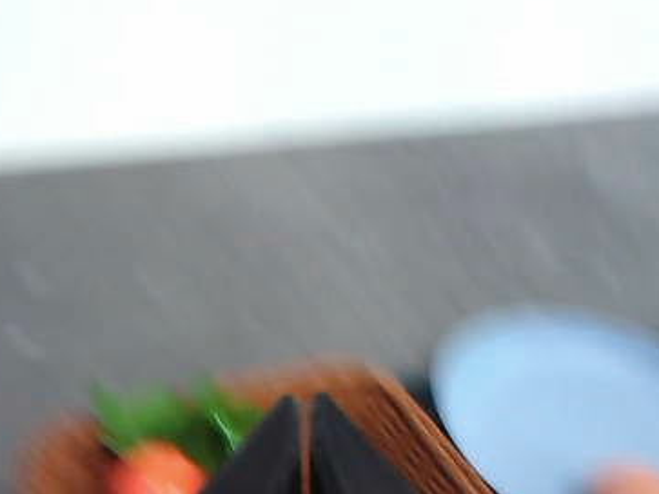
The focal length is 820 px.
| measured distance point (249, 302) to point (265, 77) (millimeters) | 299 |
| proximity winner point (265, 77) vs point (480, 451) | point (480, 451) |
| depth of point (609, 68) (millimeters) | 1019 |
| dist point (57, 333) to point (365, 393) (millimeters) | 238 |
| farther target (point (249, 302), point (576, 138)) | point (576, 138) |
